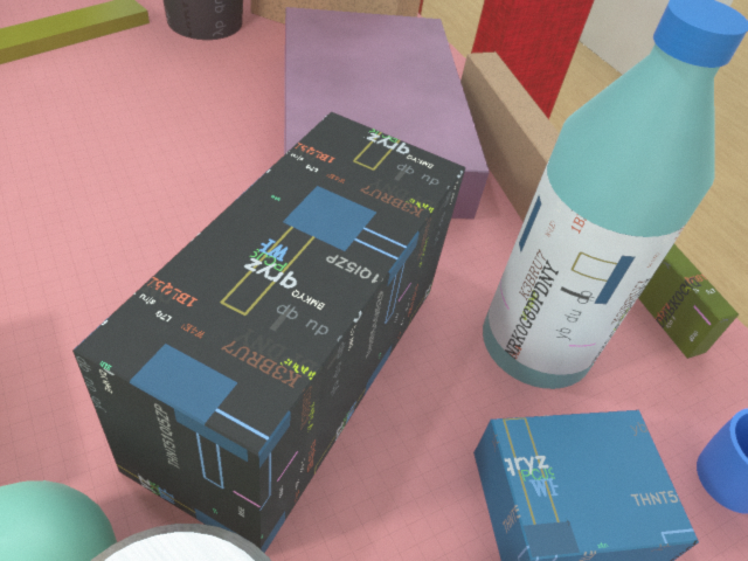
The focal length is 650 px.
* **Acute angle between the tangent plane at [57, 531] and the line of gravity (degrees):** 54°
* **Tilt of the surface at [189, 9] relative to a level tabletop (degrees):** 86°
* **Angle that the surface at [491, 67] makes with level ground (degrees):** 0°
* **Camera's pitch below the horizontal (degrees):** 48°
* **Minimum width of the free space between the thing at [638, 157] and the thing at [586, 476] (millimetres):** 36 mm
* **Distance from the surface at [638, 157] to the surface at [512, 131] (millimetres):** 206 mm
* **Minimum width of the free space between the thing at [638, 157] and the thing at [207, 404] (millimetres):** 38 mm
